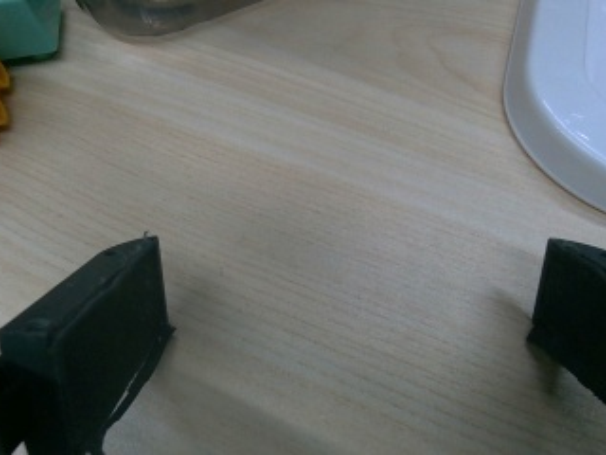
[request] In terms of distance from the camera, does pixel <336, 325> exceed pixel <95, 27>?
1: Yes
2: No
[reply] 2
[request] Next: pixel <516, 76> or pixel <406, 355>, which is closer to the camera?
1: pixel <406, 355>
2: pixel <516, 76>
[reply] 1
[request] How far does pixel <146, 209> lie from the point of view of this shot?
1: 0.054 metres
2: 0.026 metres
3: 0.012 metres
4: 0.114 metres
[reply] 4
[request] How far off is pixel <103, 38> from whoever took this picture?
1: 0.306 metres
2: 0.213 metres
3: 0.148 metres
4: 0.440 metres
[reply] 3
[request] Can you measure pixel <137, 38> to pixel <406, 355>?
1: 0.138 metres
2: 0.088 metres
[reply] 1
